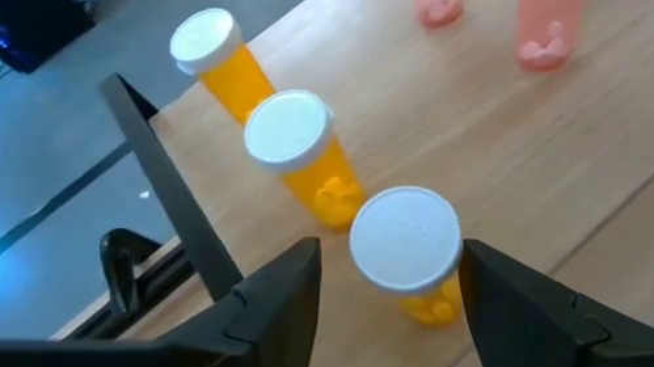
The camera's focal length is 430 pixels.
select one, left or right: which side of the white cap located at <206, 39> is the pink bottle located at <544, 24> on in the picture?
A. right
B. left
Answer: A.
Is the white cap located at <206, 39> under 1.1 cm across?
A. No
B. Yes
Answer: A.
